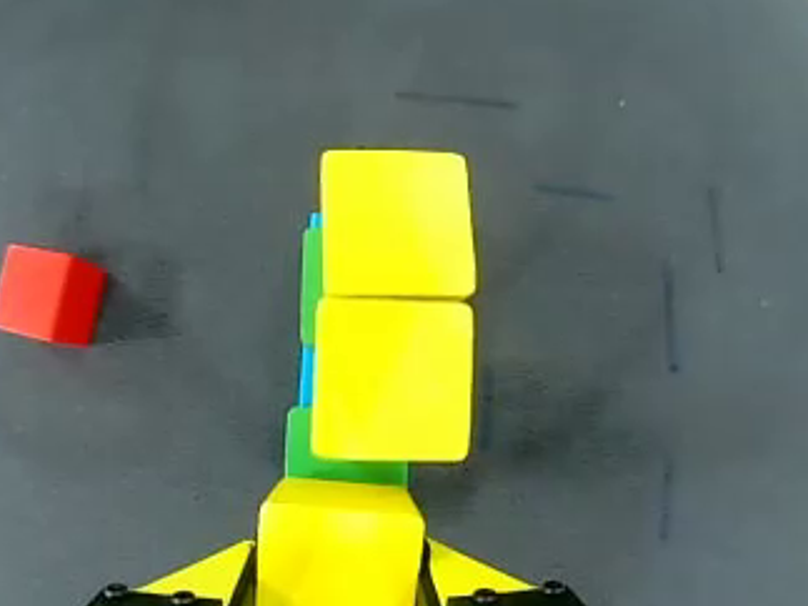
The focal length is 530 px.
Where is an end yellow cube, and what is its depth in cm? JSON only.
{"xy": [396, 359], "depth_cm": 9.9}
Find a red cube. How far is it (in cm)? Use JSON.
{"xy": [51, 291], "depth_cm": 15.5}
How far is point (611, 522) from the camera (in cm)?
18.4
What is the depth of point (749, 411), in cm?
18.8
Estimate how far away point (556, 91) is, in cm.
19.6
